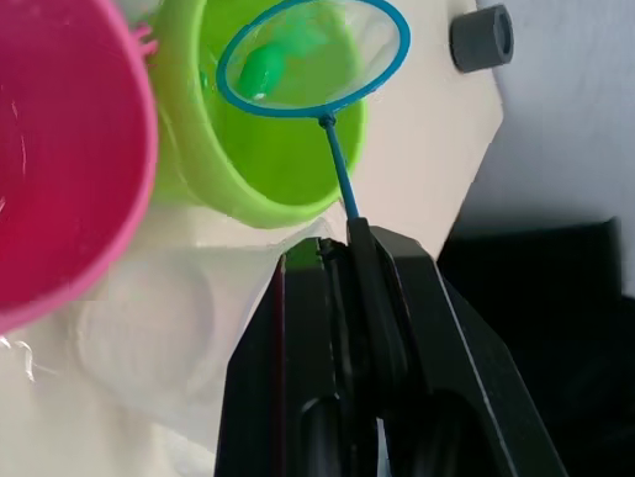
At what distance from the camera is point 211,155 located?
178 millimetres

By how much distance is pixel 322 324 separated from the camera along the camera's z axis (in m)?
0.064

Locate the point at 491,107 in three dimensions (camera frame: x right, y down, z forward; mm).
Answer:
(241, -182, 674)

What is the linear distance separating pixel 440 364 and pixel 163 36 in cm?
16.2

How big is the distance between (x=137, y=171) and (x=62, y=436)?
126 mm

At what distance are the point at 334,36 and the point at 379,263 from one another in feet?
0.472

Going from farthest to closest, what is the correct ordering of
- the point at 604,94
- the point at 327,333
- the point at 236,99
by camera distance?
the point at 604,94
the point at 236,99
the point at 327,333

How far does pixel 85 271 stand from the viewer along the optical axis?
142 millimetres

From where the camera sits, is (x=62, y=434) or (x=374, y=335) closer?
(x=374, y=335)

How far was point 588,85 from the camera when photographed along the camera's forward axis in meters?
0.637

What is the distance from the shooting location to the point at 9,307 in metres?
0.126

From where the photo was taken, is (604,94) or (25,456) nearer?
(25,456)

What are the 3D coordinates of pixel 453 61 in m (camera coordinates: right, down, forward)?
(0.152, -0.200, 0.543)

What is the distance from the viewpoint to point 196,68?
0.570 ft

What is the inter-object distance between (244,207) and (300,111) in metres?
0.048

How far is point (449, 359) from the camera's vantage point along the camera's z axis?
0.059 meters

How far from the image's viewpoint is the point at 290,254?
0.079 meters
